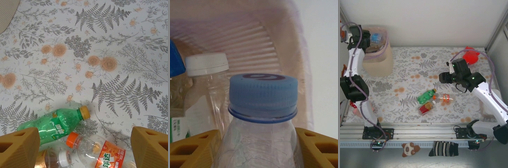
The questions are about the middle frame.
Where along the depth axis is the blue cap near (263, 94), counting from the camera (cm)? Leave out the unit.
5.9
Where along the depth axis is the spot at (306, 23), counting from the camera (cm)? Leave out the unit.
26.8
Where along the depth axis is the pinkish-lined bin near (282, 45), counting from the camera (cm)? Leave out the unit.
11.4
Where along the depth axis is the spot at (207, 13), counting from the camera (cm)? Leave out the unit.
7.8
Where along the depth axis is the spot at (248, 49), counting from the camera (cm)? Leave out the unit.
12.3
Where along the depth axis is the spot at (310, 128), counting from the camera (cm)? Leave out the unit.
32.1
